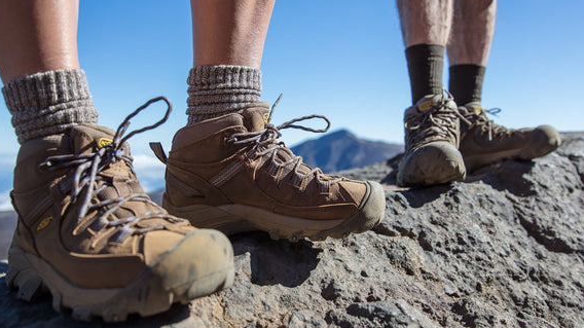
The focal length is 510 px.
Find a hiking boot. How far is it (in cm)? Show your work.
Position in the image: (261, 182)
Edges: (154, 151), (382, 215)
Apparent size = √((382 - 154)² + (215 - 151)²) = 237 px
Real size ≈ 30.4 cm
Depth = focal length · real size / apparent size = 510 · 30.4 / 237 = 65.4 cm
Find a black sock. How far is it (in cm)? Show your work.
Position in the image: (425, 69)
Edges: (415, 103), (427, 44)
Apparent size = √((427 - 415)² + (103 - 44)²) = 60 px
Real size ≈ 11.7 cm
Depth = focal length · real size / apparent size = 510 · 11.7 / 60 = 99.5 cm
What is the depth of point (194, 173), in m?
0.66
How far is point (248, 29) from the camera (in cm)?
65.3
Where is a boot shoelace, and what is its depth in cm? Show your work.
Position in the image: (100, 183)
Edges: (107, 235), (128, 115)
Apparent size = √((128 - 107)² + (235 - 115)²) = 122 px
Real size ≈ 12.7 cm
Depth = focal length · real size / apparent size = 510 · 12.7 / 122 = 53.1 cm
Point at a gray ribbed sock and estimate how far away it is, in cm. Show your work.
Position in the image: (48, 103)
Edges: (9, 110), (90, 96)
Apparent size = √((90 - 9)² + (110 - 96)²) = 82 px
Real size ≈ 8.8 cm
Depth = focal length · real size / apparent size = 510 · 8.8 / 82 = 54.7 cm
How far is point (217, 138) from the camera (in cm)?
64.0
